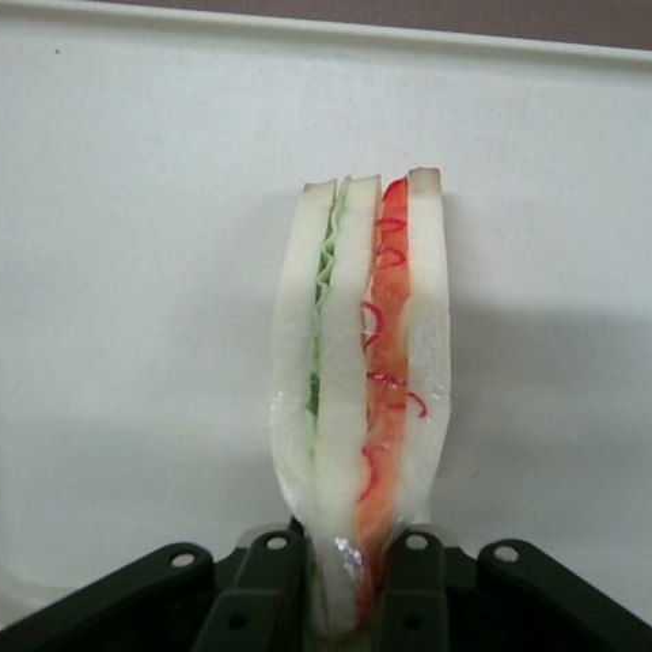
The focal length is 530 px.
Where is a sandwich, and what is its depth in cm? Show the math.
Location: (361, 394)
Edge pixels: (269, 407), (450, 407)
Span in pixels = 450 - 269 = 181 px
Physical span ≈ 4.7 cm
Distance from the camera = focal length · physical span / span in pixels = 530 · 4.7 / 181 = 13.8 cm
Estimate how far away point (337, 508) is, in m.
0.122
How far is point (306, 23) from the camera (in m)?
0.191
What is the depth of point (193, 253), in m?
0.213
